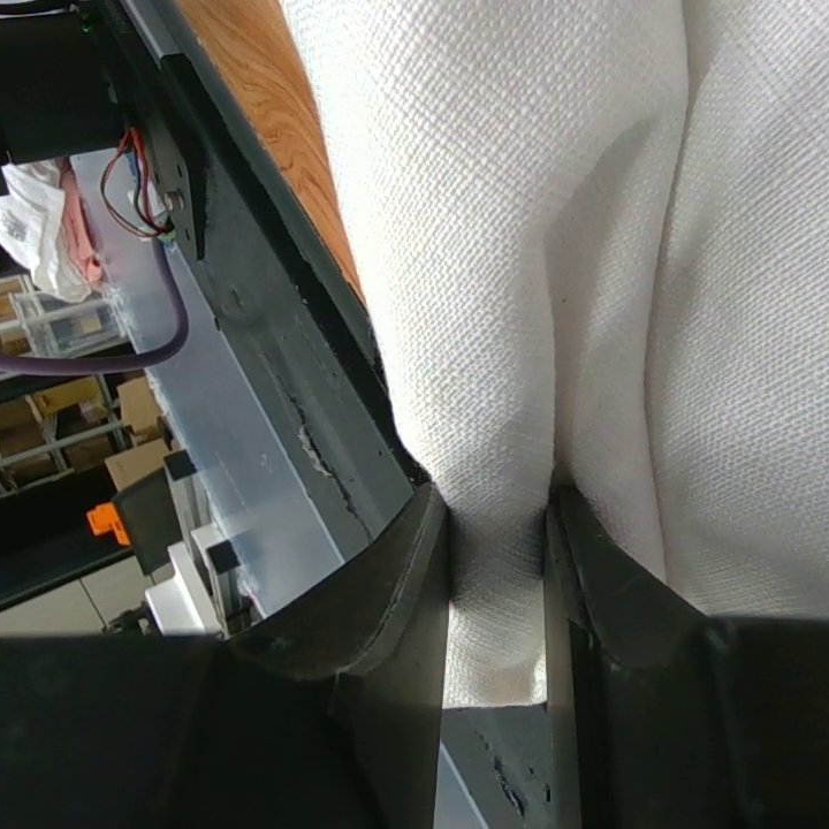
Query: What is the separation between the fingertips and the cloth @ (798, 251)?
a) 51 mm b) 76 mm
Result: b)
